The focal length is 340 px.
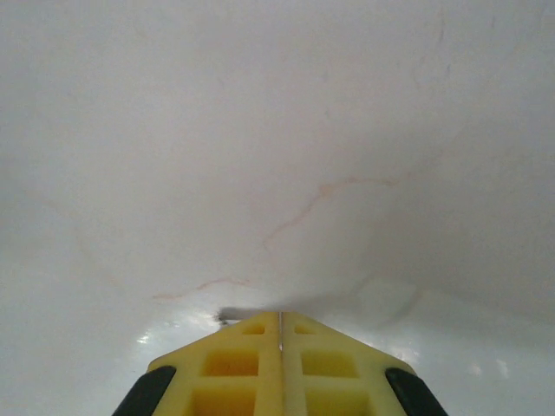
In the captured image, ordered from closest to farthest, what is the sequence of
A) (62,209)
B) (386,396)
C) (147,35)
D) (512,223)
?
(386,396), (512,223), (147,35), (62,209)

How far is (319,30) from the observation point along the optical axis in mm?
106

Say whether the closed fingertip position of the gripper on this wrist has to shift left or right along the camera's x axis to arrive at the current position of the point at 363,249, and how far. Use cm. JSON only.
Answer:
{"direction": "right", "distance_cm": 2.7}

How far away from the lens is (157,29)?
0.123 meters

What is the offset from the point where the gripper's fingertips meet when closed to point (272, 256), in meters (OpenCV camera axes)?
(-0.002, -0.017, 0.026)

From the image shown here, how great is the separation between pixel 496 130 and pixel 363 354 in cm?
7.3

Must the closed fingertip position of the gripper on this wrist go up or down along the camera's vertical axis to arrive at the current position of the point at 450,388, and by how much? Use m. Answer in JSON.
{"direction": "down", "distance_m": 0.024}

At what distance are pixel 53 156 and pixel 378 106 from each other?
13.4 cm

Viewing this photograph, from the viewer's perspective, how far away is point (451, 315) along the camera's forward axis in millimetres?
105

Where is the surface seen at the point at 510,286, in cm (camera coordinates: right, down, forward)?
(6.9, 2.3, 9.9)

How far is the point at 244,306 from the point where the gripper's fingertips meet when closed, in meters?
0.035

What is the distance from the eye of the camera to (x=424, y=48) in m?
0.098

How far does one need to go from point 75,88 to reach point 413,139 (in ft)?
0.429

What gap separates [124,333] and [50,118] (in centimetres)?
9.7

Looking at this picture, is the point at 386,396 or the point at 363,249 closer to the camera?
the point at 386,396

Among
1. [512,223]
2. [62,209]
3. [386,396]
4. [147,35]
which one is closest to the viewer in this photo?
[386,396]

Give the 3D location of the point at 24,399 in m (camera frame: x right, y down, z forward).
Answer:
(-0.126, 0.098, 0.170)

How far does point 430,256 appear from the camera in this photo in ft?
0.343

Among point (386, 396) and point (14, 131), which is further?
point (14, 131)

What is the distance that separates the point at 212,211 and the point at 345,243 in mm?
49

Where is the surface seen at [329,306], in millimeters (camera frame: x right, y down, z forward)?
(19, 34, 116)

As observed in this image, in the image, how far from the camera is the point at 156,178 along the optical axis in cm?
13.1

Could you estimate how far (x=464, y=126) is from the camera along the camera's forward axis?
9.8 cm

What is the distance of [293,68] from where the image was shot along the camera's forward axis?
0.110 metres

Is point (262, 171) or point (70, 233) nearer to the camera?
point (262, 171)

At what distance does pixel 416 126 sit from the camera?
0.101 meters

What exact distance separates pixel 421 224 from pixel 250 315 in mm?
68
